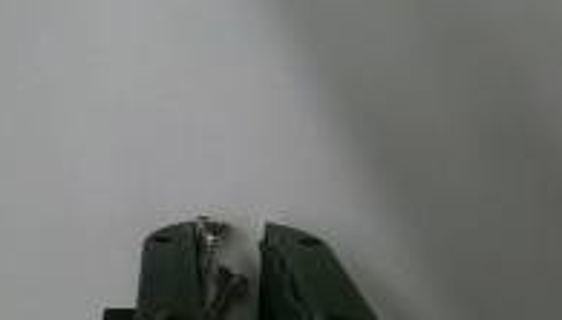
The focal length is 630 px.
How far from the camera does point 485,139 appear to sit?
12.5 centimetres

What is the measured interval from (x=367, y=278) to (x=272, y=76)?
4.3 centimetres

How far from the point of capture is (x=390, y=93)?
0.127 metres

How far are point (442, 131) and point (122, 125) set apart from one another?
6.1cm

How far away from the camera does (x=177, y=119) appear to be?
12.5 cm

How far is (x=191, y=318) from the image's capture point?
2.85 inches

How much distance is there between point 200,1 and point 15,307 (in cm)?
7.3

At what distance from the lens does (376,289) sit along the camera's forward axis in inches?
4.55

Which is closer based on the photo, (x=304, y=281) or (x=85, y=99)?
(x=304, y=281)

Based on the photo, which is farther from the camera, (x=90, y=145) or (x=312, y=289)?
(x=90, y=145)

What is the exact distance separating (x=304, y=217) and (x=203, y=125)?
2.7cm

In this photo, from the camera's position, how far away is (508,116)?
0.126 meters

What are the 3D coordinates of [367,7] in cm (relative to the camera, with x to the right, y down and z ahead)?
(1.6, -3.0, 13.3)

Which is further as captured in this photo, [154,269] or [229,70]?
[229,70]

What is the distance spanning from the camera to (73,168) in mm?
122

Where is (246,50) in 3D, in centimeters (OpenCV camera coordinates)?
(-0.8, -2.2, 13.0)

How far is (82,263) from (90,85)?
38 millimetres

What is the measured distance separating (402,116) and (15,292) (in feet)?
0.268

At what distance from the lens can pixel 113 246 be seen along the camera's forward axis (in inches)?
4.61

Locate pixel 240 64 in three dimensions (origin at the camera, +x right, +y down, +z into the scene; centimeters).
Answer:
(-0.9, -1.9, 12.9)

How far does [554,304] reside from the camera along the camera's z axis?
115mm
